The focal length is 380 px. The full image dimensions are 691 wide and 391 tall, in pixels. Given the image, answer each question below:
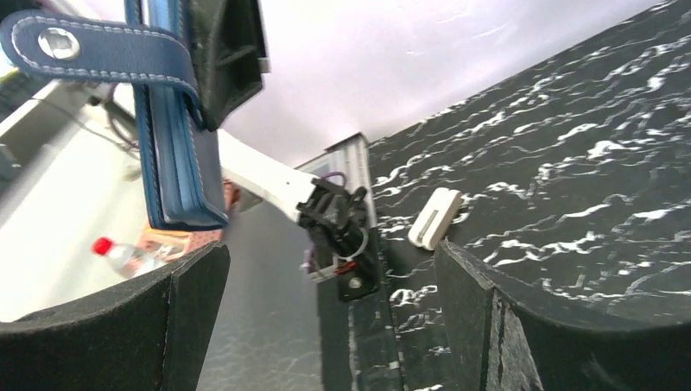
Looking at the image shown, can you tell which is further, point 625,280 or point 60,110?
point 60,110

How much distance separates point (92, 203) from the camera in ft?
6.851

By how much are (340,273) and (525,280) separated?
0.934 ft

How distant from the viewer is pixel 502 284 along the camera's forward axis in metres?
0.093

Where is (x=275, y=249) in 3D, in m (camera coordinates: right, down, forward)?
(-0.142, 0.110, 0.768)

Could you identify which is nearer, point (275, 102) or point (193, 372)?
point (193, 372)

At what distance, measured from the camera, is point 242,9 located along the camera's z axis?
212mm

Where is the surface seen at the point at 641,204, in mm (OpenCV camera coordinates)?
(363, 11, 450)

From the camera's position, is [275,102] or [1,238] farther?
[1,238]

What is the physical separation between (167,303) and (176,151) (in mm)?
63

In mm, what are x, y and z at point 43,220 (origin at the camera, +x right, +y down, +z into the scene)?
(-1605, 134, 1986)

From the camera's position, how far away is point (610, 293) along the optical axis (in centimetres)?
40.8

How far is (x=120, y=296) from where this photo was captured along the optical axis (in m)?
0.087

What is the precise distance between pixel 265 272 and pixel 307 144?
1.011ft

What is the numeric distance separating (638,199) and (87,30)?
0.562 metres

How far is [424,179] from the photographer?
26.40 inches

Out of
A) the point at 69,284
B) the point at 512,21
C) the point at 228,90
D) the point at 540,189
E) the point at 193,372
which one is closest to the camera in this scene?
the point at 193,372

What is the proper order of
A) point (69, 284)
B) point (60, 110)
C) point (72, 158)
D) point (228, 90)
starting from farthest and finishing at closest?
point (72, 158) → point (69, 284) → point (60, 110) → point (228, 90)

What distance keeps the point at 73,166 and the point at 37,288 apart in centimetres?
83.9

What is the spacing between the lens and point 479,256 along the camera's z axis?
52.0cm

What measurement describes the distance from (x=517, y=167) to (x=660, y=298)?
0.257m

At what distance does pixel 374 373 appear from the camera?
1.617ft

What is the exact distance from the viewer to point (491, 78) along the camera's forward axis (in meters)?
0.747
